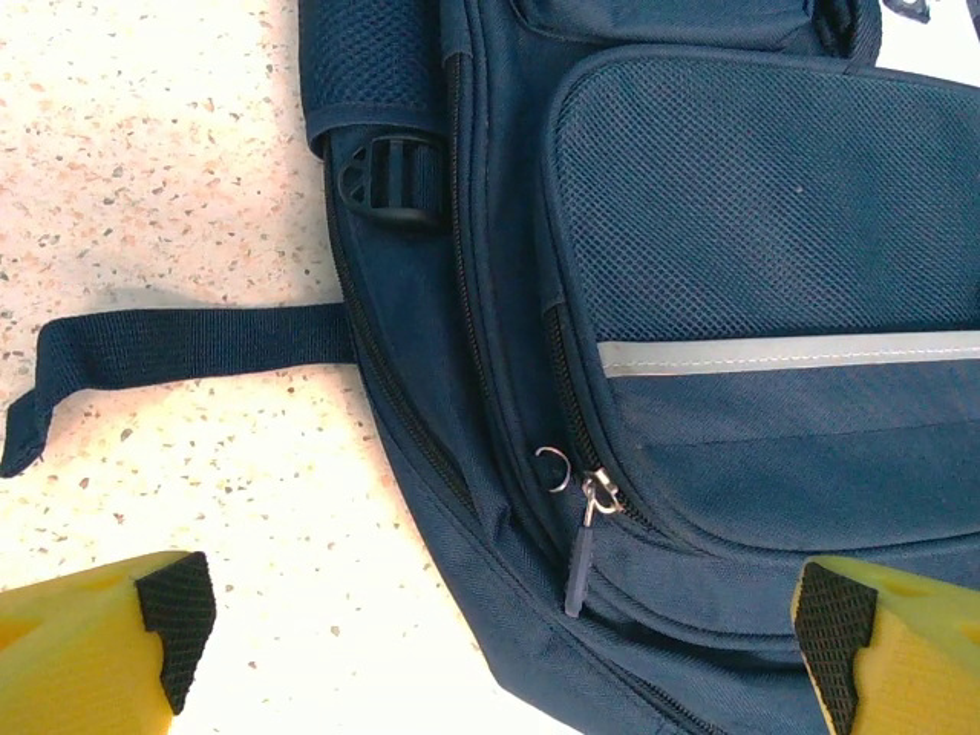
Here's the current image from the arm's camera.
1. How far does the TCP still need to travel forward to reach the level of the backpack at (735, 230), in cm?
about 11.6 centimeters
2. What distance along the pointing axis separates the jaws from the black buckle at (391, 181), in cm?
about 13.7 centimeters
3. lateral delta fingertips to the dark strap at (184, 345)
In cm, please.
10.7 centimeters left
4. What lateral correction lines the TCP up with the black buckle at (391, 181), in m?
0.037 meters left
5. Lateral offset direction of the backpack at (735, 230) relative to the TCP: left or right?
right
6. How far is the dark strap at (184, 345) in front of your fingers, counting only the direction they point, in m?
about 0.113 meters
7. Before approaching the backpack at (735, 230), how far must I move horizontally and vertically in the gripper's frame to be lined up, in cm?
7.2 centimeters right, 2.7 centimeters up
